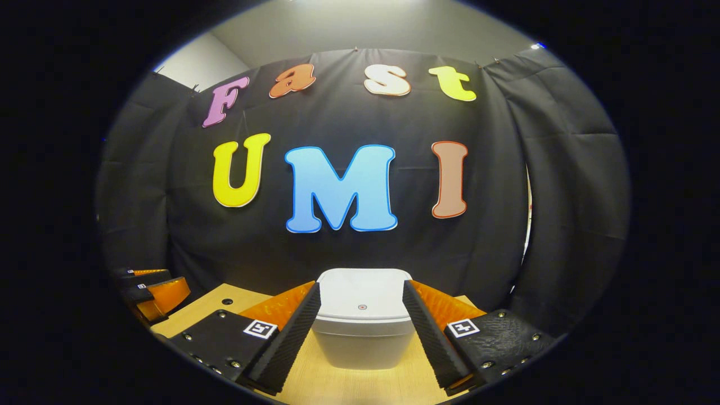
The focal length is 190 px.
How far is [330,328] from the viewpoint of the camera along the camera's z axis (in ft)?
0.822

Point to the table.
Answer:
(360,388)

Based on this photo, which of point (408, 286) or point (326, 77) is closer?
point (408, 286)

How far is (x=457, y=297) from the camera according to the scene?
61.4 centimetres

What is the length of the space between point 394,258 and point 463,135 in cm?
57.6

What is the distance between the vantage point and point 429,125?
54.9cm

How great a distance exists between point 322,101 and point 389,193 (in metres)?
0.459

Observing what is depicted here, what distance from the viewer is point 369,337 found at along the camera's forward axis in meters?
0.253

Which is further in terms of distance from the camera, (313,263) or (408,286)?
(313,263)

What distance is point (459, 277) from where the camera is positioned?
61.3 cm

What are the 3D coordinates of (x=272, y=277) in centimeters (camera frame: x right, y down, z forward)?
(-34.8, 30.5, 59.5)

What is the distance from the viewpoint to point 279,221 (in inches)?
21.78

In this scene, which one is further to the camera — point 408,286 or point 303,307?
point 408,286

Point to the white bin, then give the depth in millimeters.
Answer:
[363, 323], 238 millimeters

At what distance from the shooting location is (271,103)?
543 mm

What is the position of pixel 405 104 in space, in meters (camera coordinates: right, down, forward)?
(0.163, -0.434, 0.548)

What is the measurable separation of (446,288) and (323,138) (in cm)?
79.9

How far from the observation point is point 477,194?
57.5cm

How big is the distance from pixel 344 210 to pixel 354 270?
211 mm
